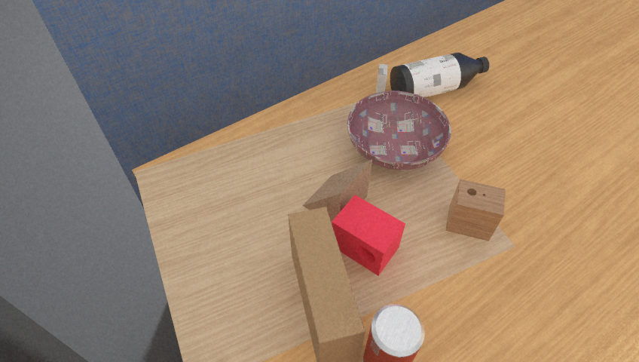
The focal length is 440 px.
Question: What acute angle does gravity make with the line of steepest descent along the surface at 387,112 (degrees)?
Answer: 47 degrees

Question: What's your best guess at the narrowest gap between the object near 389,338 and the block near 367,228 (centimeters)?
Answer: 9.6 cm

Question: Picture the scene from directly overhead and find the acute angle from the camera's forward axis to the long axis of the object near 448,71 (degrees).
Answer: 70 degrees

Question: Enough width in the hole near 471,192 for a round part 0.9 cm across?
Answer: yes

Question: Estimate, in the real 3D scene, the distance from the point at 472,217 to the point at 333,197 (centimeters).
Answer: 19.9 cm

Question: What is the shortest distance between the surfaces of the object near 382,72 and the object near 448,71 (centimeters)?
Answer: 1.0 cm

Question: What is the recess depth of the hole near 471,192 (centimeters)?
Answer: 1.0 cm

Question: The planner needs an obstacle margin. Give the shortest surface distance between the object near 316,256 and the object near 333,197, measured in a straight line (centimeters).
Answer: 4.0 cm

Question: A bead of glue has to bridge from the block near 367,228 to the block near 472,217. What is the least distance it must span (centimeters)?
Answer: 7.9 cm

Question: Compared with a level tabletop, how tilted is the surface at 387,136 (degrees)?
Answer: 0 degrees

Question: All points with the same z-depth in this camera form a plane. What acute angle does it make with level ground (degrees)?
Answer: 39 degrees

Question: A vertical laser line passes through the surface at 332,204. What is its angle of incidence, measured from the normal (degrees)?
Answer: 90 degrees

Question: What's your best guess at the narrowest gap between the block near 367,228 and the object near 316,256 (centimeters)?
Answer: 0.9 cm

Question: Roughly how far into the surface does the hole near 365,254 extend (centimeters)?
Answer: 1.1 cm

